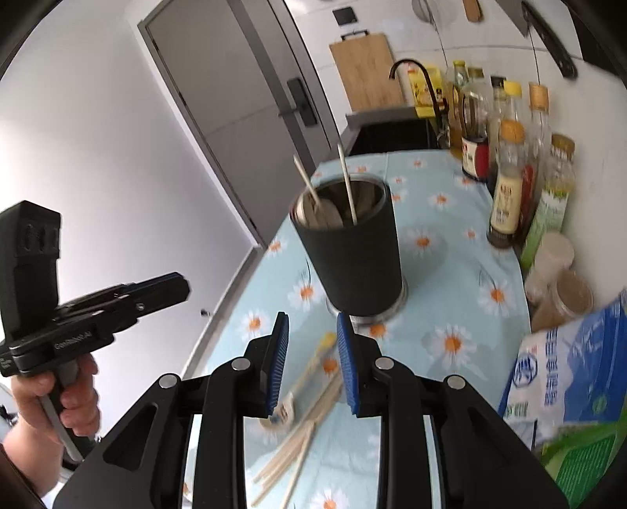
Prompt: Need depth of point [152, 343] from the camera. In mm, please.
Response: It's about 1166 mm away.

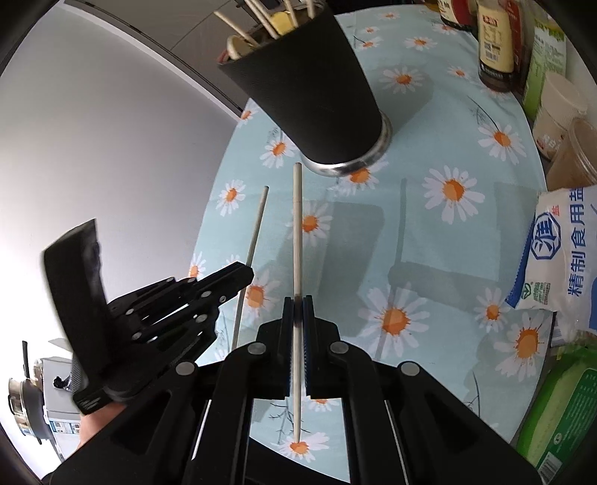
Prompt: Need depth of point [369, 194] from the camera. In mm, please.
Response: It's about 220 mm away.

